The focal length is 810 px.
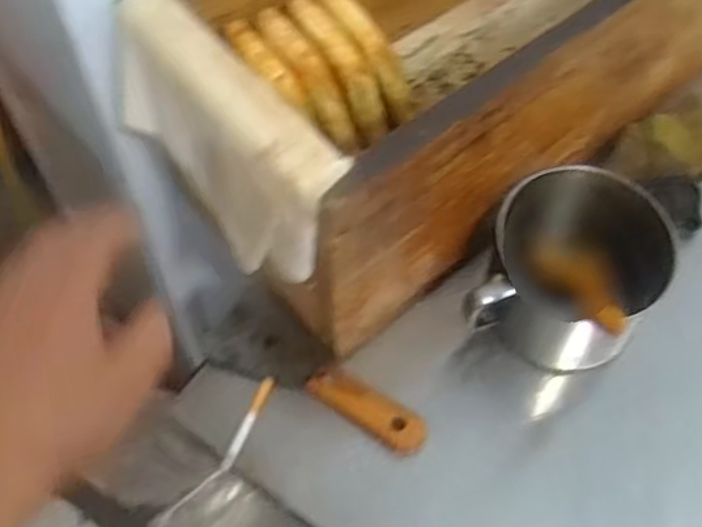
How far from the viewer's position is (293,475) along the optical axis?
0.86 m

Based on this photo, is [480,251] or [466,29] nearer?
[480,251]

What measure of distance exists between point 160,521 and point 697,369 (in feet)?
2.83

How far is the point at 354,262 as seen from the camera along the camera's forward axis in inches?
21.99

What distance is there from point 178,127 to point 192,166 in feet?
0.11

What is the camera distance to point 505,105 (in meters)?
0.55

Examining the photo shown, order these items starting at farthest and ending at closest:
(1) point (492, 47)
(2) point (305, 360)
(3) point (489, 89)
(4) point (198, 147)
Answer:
1. (1) point (492, 47)
2. (2) point (305, 360)
3. (4) point (198, 147)
4. (3) point (489, 89)

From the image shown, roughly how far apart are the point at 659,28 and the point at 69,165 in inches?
33.42

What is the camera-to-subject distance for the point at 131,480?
1127mm

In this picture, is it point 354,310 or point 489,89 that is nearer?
point 489,89

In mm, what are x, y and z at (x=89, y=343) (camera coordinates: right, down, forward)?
(-122, 36, 389)

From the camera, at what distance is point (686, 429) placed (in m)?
0.70

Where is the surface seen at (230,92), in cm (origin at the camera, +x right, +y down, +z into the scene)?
(-7.9, -11.3, 52.4)

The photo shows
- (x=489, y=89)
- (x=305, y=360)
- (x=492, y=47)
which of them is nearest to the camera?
(x=489, y=89)

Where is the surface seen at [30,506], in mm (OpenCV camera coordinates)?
(-135, 101, 357)

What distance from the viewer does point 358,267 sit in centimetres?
56.9

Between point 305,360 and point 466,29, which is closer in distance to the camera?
point 305,360

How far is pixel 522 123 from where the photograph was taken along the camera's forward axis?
23.27 inches

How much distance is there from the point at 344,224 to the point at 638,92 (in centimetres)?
37.0

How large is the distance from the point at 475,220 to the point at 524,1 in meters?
0.33

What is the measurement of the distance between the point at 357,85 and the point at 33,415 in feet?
1.23

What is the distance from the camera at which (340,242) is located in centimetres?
52.8

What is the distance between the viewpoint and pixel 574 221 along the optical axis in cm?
62.9
